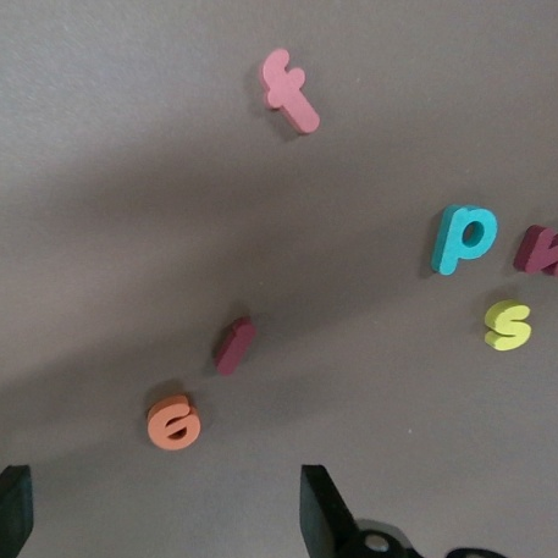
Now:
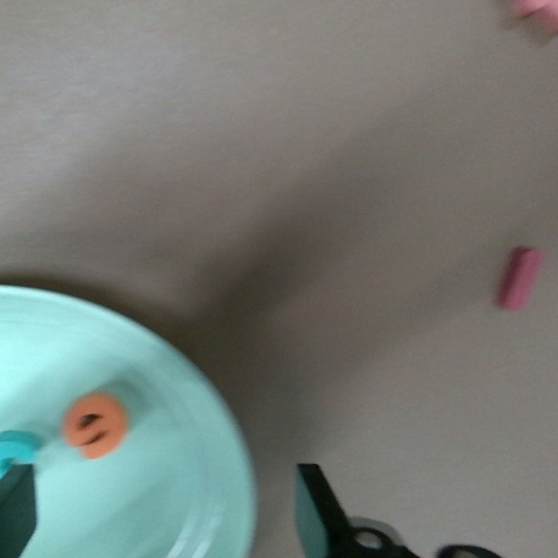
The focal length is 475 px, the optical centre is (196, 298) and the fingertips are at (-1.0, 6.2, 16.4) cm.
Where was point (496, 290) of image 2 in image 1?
[213, 354]
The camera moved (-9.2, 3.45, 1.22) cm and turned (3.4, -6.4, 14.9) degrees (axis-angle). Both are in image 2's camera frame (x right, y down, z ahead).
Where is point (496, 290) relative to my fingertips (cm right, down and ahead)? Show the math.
Match in image 1: (213, 354)
Lens distortion: small
Corrected for the turn = (213, 354) rotated by (-3.4, 6.4, -14.9) degrees = (284, 370)
Shift in x = 284 - 496 = -212 px
Pixels from centre = 284 - 196 = 88 px
Depth = (focal length × move right - pixels from centre × move ahead) / shift = (475 × (-9.2) - 88 × 1.22) / (-212) = (-4370 - 107.36) / (-212) = -4477.36 / (-212) = 21.1 cm
Right of the camera ≈ 13.5 cm
Down from the camera ≈ -0.3 cm
Offset = (right, down, depth) - fingertips = (13.5, -0.3, 21.1) - (-1.0, 6.2, 16.4) = (14.5, -6.5, 4.7) cm
Between the fingers? no
